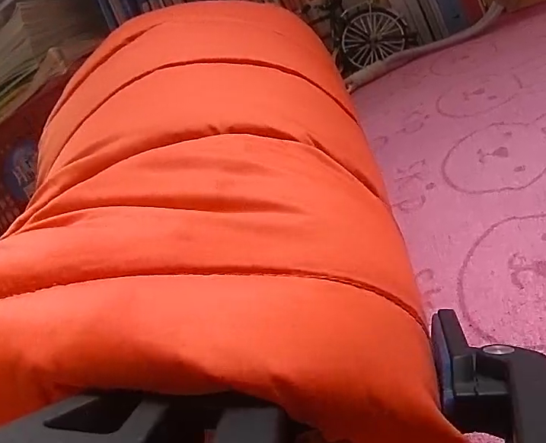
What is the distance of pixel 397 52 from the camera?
50.4 centimetres

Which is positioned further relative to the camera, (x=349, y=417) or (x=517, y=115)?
(x=517, y=115)

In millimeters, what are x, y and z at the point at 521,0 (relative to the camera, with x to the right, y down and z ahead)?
(216, -199, 450)

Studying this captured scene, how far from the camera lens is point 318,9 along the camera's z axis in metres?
0.534

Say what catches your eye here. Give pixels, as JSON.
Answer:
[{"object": "orange puffer jacket", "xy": [205, 199]}]

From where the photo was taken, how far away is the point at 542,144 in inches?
9.96

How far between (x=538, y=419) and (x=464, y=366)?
2.8cm

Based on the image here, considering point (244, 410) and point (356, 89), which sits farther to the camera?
point (356, 89)

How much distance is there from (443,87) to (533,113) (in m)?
0.117

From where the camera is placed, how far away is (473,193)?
24.8cm

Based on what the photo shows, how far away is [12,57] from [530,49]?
481 mm

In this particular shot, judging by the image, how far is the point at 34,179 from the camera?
654 millimetres

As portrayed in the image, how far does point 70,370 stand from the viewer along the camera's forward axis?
0.084 m

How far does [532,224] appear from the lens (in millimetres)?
206

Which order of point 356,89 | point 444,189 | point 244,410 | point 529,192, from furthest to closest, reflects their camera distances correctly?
point 356,89 → point 444,189 → point 529,192 → point 244,410

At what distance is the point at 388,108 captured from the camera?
408mm

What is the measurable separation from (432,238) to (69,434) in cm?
18.9

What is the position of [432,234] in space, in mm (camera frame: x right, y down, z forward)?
(67, 6, 236)
